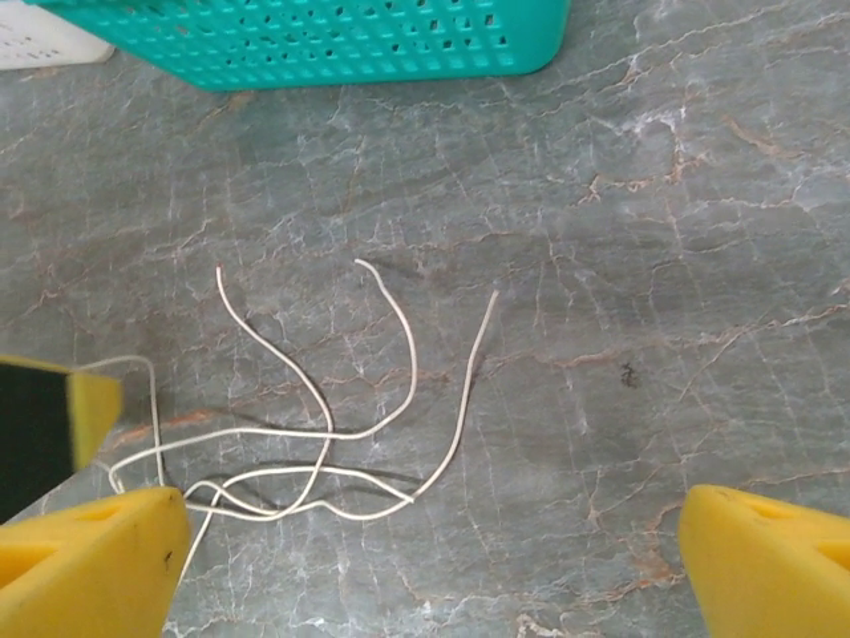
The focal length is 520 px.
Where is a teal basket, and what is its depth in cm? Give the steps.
Location: (222, 45)
Endpoints: (116, 45), (559, 45)
Apparent size = 559 - 116 = 443 px
True size ~ 19.4 cm
Distance from the camera = focal length * true size / apparent size = 520 * 19.4 / 443 = 22.8 cm
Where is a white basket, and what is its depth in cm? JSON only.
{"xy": [36, 39], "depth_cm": 28.5}
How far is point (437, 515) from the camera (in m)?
0.189
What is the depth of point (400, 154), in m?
0.236
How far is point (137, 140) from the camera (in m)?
0.291
